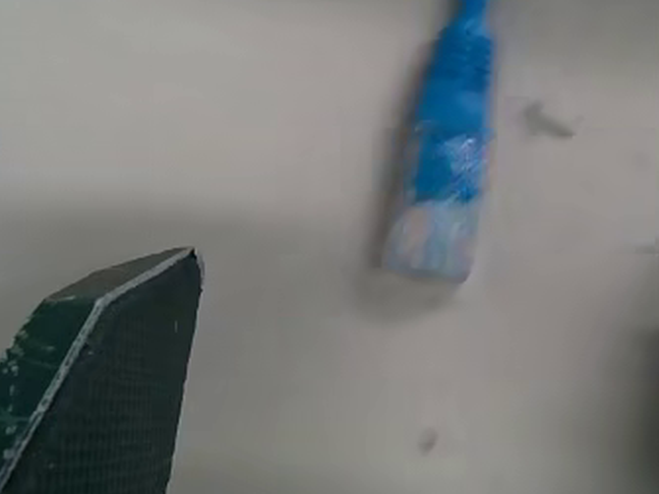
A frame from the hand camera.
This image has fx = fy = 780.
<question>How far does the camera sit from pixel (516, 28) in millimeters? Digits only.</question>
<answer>119</answer>
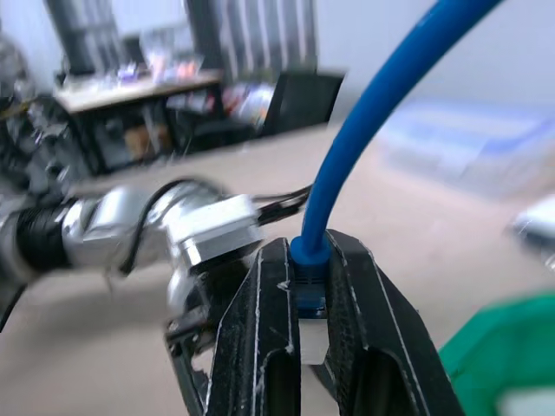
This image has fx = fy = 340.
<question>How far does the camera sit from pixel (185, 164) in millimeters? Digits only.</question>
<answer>722</answer>
